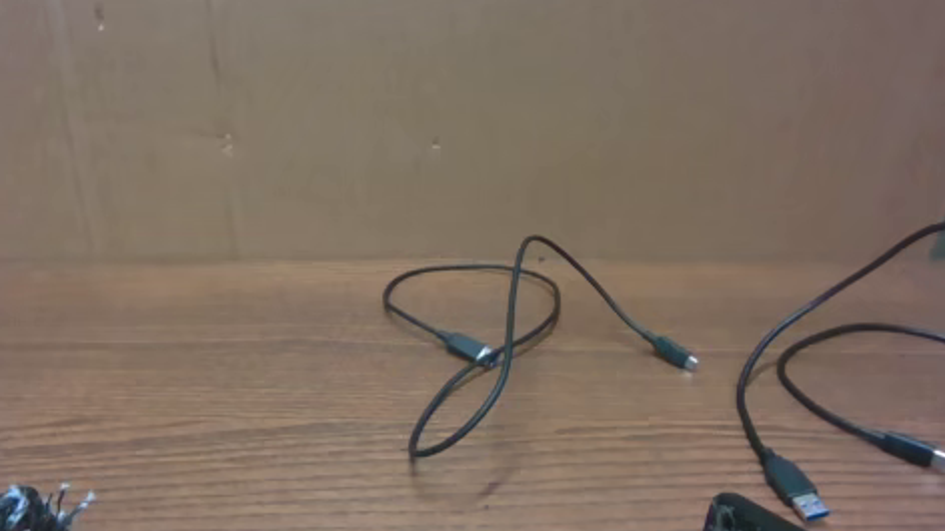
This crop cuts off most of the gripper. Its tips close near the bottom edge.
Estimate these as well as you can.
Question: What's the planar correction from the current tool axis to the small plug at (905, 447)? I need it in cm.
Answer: 29.5 to the right, 16.6 down

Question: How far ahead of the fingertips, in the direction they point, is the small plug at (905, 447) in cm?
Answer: 22.6

